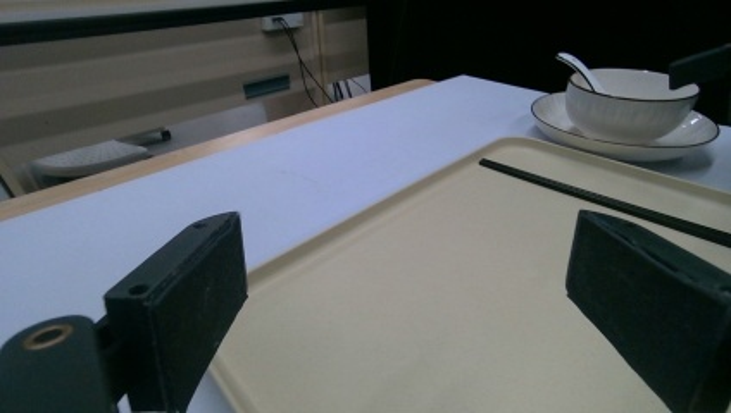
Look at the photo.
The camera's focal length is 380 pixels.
(1) Find the depth of pixel (669, 291).
a. 0.066 meters
b. 0.045 meters
Solution: a
(2) Which one's further back, pixel (321, 345) or pixel (537, 117)?
a. pixel (537, 117)
b. pixel (321, 345)
Solution: a
(3) Work out how far pixel (130, 370) is from pixel (473, 107).
a. 0.545 meters
b. 0.073 meters
c. 0.143 meters
d. 0.279 meters
Solution: a
(4) Is pixel (243, 159) or is pixel (221, 226) the farther one from the camera?
a. pixel (243, 159)
b. pixel (221, 226)
Solution: a
(5) Looking at this photo, would you say pixel (473, 107) is nearer to the camera than pixel (130, 370)?
a. No
b. Yes
Solution: a
(6) What is the direct line distance between pixel (243, 159) and pixel (221, 226)?
a. 0.355 meters
b. 1.362 meters
c. 0.695 meters
Solution: a
(7) What's the 3D distance pixel (669, 291) to pixel (321, 345)?
a. 0.175 meters
b. 0.259 meters
Solution: a
